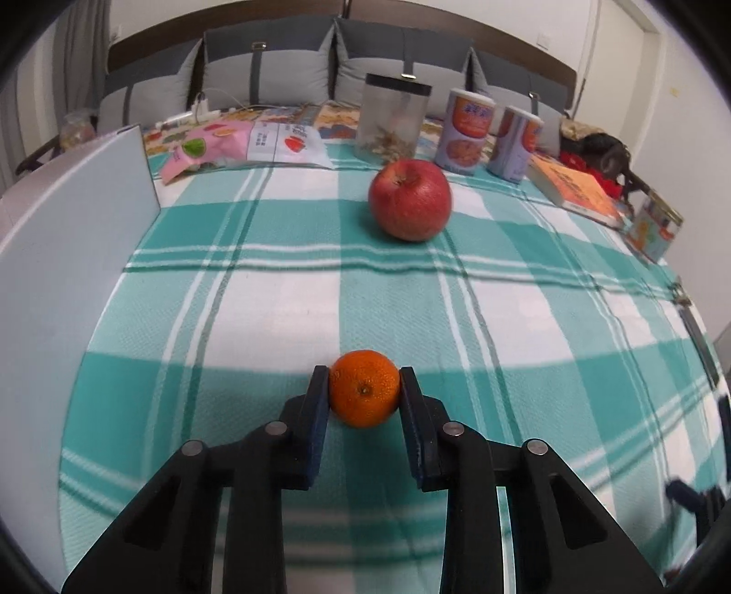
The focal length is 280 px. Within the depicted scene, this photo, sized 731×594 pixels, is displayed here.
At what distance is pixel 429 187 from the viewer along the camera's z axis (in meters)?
0.185

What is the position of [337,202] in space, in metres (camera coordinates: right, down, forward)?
(-0.023, -0.094, 0.254)

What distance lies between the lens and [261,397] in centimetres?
12.9

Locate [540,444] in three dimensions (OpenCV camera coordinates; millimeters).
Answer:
(51, 40, 61)

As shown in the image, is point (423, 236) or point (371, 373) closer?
point (371, 373)

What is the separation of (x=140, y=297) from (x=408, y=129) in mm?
338

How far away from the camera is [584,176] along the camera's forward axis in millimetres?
408

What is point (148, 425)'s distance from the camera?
0.106m

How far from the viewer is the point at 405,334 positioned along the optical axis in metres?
0.165

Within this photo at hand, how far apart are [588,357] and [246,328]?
0.247 metres

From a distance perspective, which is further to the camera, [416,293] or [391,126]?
[391,126]

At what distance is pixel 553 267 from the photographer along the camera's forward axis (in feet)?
0.767

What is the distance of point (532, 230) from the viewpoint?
27.6cm

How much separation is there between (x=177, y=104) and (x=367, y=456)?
1.351 m

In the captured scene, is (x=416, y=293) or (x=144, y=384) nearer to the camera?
(x=144, y=384)

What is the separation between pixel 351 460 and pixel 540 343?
0.150m

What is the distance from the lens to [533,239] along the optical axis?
26.1cm

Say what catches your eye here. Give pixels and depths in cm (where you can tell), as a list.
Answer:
- checked cloth (274,320): 16.1 cm
- tangerine (364,388): 10.1 cm
- clear jar (393,119)
- book (576,192): 36.0 cm
- white board (69,237)
- apple (410,199): 18.5 cm
